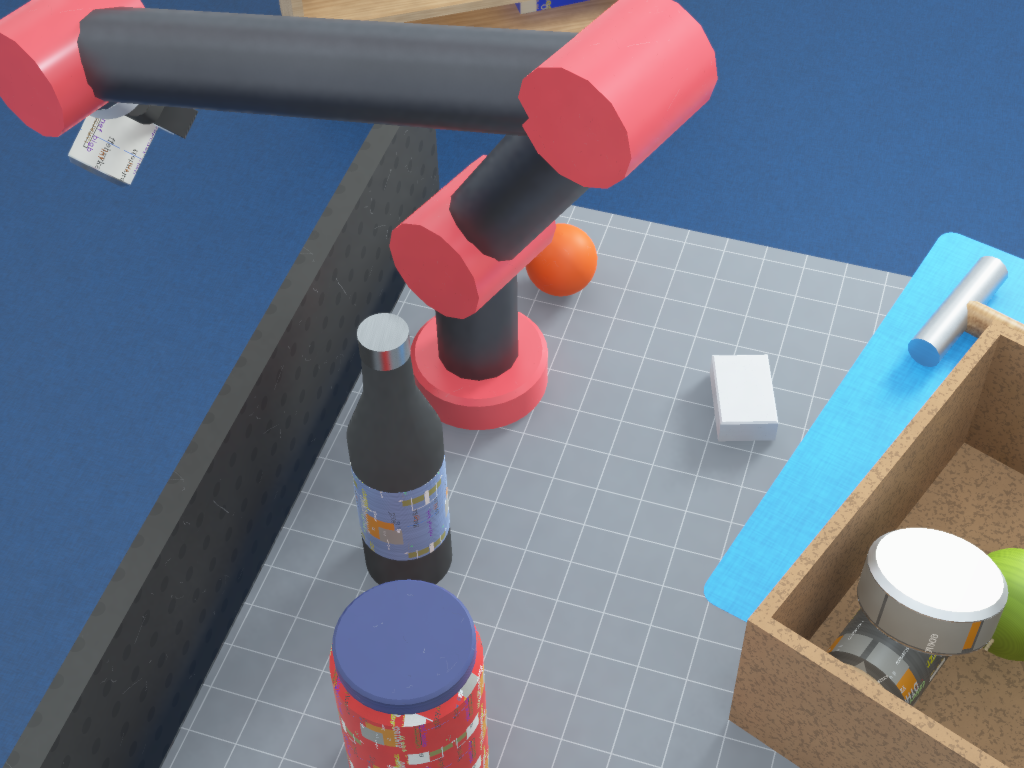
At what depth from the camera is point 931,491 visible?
110.4 centimetres

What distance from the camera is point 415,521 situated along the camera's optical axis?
3.276 feet

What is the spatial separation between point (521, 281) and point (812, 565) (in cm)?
41.0

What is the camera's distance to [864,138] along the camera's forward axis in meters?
2.648

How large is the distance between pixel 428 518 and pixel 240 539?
15.9 centimetres

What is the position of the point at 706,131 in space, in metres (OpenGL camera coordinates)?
(0.332, 0.431, -2.665)

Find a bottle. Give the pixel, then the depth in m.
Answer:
(397, 462), 0.952 m

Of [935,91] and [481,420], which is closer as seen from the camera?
[481,420]

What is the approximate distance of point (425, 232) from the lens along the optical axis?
1020 mm

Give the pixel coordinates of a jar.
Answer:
(410,679)

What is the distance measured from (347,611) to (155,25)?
379 millimetres

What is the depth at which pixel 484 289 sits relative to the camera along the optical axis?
40.56 inches

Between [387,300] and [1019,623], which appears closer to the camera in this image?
[1019,623]

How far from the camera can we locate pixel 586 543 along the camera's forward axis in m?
1.084

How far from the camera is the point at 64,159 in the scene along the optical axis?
264.3 cm

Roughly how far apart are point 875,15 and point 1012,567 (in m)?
2.077

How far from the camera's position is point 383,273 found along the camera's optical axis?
4.129ft

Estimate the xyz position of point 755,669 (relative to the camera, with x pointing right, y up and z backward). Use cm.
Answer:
(14.5, -17.0, -93.3)

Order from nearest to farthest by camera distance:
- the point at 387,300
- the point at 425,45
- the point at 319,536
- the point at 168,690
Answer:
the point at 425,45 → the point at 168,690 → the point at 319,536 → the point at 387,300
